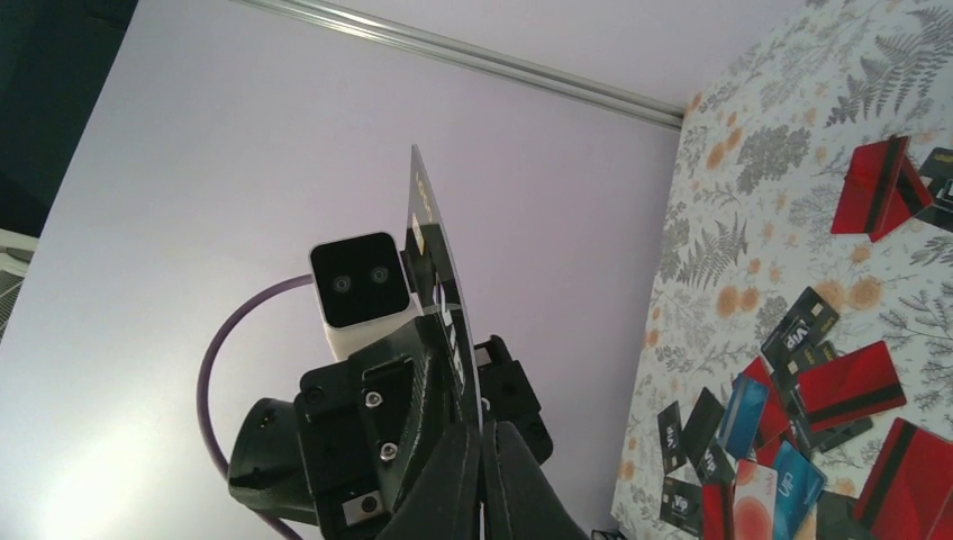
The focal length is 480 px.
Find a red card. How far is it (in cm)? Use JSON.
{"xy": [852, 388], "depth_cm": 39.5}
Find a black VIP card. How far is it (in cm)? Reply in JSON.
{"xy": [670, 416], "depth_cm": 65.3}
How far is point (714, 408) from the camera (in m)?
0.565
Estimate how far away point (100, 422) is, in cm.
70.4
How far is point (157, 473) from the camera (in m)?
0.704
